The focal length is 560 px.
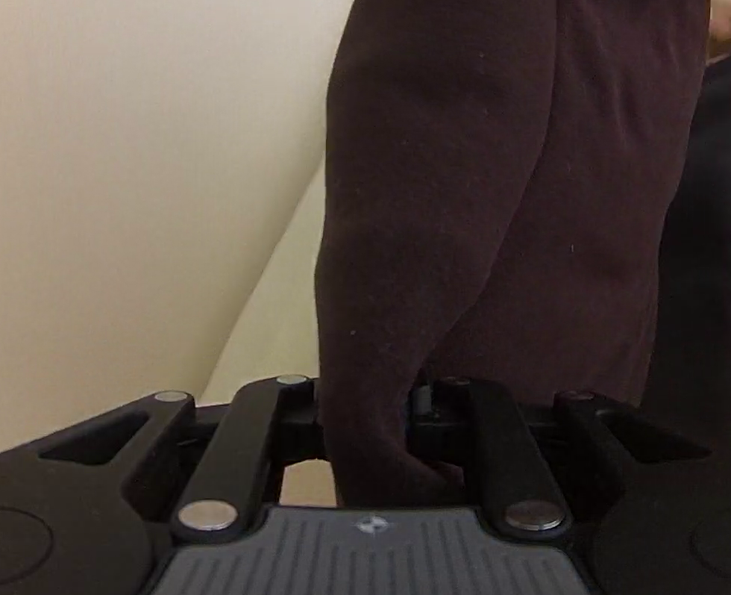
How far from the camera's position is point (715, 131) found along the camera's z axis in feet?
0.909

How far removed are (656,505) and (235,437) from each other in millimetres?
63

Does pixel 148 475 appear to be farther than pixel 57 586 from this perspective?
Yes

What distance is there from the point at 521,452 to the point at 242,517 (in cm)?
4.1

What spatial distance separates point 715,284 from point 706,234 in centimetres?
2.9

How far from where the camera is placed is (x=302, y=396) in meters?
0.106

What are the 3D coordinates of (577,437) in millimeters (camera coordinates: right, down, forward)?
(34, 23, 84)

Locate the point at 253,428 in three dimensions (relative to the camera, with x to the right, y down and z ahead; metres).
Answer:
(-0.018, 0.022, 0.088)

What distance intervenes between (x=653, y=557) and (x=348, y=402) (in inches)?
2.22

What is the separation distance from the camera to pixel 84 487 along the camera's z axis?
0.068 metres

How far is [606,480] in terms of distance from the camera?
73 millimetres

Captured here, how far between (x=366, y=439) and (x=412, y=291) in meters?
0.027

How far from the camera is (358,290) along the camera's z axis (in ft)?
0.310

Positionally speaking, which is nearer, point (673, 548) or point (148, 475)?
point (673, 548)

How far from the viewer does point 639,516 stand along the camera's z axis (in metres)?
0.061

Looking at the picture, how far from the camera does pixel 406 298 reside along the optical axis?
0.096 meters

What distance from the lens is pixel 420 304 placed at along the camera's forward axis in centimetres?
9.7

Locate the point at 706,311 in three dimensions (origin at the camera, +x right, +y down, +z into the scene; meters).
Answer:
(0.192, 0.013, 0.273)

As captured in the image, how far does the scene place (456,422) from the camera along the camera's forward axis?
9.9cm

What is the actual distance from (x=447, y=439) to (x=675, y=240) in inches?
10.09
